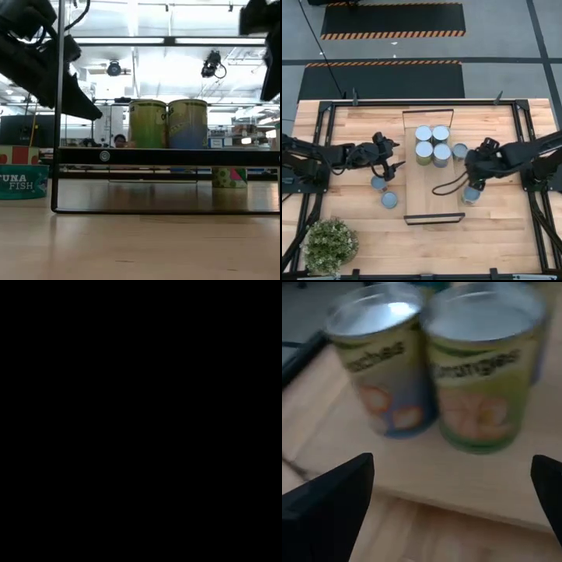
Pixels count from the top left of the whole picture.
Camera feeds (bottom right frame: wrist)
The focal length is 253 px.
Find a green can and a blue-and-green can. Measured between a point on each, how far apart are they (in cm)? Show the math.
Green can: pixel (484, 368), depth ≈ 13.9 cm
Blue-and-green can: pixel (383, 363), depth ≈ 16.0 cm
Offset in the image plane ≈ 6.1 cm
Depth offset = 16.0 - 13.9 = 2.1 cm
Distance = √(offset in the image plane² + depth offset²) = √(6.1² + 2.1²) = 6.5 cm
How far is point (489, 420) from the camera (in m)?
0.172
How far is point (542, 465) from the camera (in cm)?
9.9
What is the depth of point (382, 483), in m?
0.195
